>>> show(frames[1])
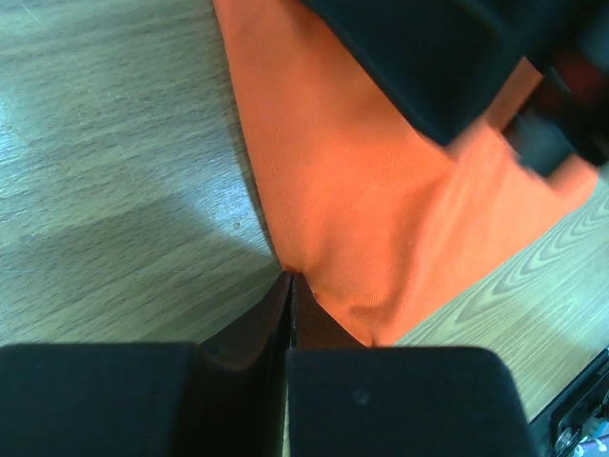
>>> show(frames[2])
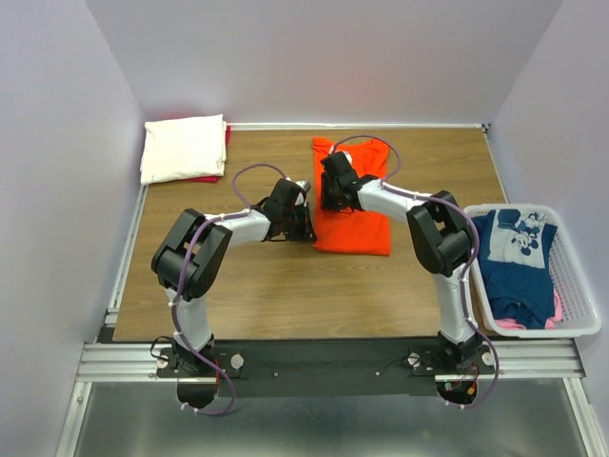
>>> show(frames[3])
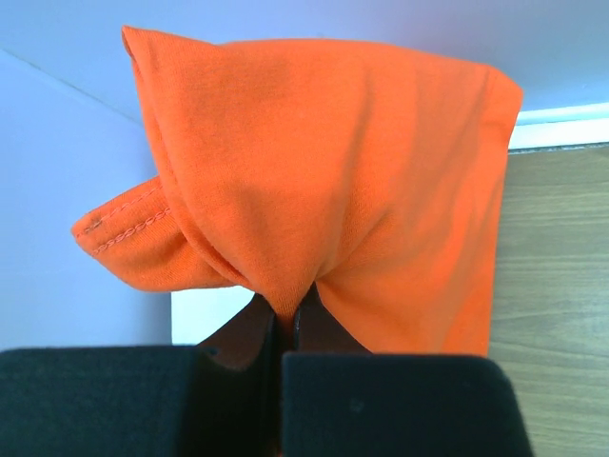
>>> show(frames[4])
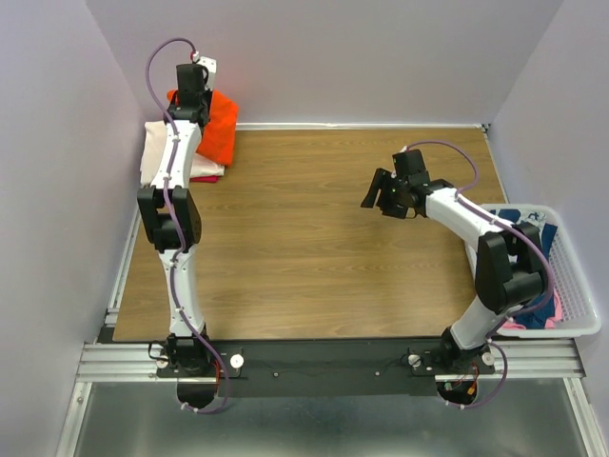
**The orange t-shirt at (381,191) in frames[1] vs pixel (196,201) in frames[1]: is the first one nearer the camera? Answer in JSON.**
{"answer": false}

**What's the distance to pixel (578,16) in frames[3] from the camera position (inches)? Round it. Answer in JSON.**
{"answer_in": 8}

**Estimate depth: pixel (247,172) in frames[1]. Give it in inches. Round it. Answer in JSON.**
{"answer_in": 5}

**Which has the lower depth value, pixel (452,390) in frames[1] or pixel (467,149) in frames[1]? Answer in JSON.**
{"answer": "pixel (452,390) in frames[1]"}

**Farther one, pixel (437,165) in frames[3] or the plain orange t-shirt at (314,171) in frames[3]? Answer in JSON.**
{"answer": "pixel (437,165) in frames[3]"}

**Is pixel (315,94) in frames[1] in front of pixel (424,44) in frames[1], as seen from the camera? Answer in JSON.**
{"answer": false}

